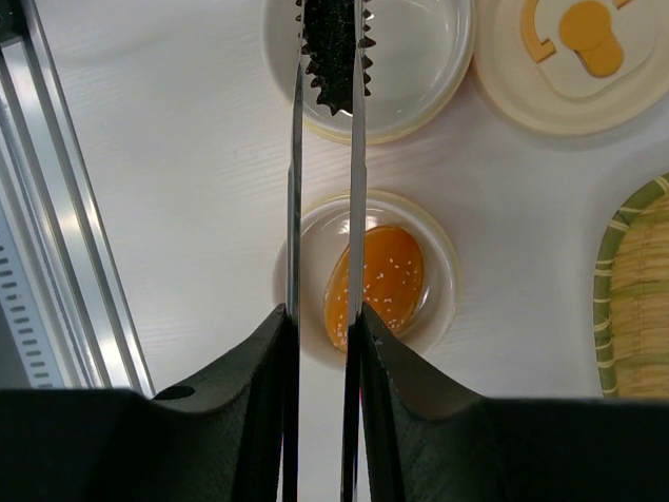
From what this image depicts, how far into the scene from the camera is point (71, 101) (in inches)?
12.53

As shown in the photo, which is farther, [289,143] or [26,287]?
[26,287]

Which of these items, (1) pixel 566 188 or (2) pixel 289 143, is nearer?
(1) pixel 566 188

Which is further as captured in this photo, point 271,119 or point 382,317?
point 271,119

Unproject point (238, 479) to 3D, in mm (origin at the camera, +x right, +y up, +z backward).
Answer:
(-14, -34, -61)

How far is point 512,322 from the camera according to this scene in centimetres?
27.8

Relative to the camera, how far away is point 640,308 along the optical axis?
24.5 centimetres

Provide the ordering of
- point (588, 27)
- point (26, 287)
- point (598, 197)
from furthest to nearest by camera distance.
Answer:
point (26, 287)
point (598, 197)
point (588, 27)

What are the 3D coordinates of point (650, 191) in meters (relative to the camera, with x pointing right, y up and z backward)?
(0.166, 0.031, -0.214)

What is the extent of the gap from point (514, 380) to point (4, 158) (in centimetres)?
43.3

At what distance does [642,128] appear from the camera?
23.9cm

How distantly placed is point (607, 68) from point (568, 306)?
0.468ft

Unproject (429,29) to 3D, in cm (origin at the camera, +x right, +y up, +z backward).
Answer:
(5.8, 13.5, -25.1)

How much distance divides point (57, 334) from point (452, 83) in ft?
1.243

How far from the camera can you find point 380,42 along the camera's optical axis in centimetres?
25.6

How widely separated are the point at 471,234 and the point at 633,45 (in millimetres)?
132

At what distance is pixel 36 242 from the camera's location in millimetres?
345

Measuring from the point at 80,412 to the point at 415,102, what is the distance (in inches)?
9.32

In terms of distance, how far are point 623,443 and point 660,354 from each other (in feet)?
0.936

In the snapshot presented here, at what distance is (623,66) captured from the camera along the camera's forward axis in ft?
0.730

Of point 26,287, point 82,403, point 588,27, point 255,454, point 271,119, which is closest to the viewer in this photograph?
point 82,403

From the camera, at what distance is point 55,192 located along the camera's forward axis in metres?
0.336

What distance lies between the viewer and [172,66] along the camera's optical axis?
29.4 cm
